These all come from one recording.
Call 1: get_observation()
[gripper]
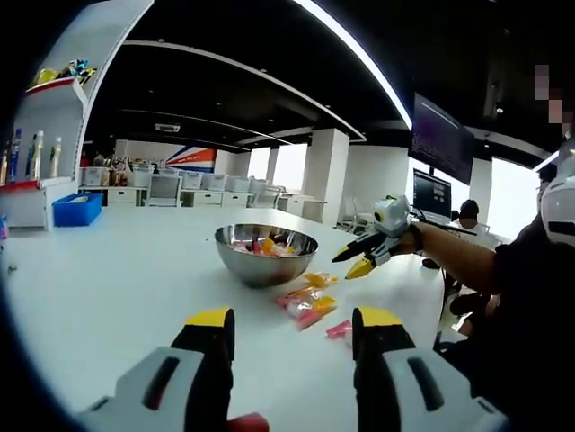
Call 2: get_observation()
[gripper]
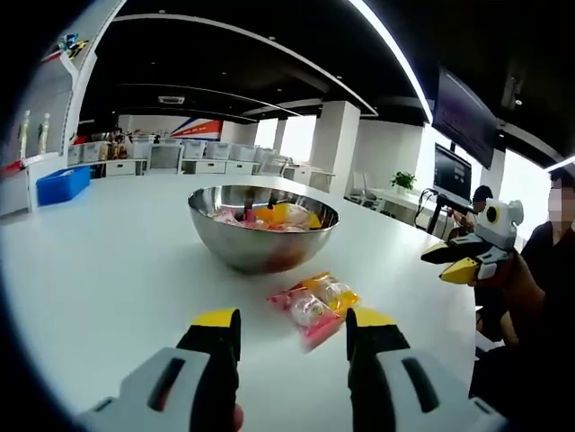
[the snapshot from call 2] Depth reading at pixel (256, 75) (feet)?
Maybe 10.7 ft.
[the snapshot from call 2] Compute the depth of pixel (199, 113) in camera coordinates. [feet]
Roughly 19.1 ft from the viewpoint.
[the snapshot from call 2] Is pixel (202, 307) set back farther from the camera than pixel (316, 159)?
no
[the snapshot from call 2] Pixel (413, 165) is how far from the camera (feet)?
12.5 ft.
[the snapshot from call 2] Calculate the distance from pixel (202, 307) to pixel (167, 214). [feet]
About 1.0 ft apart.
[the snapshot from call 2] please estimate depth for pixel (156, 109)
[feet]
Close to 15.3 ft.
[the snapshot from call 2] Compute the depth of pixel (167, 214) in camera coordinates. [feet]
The camera is 1.2 ft from pixel (167, 214).
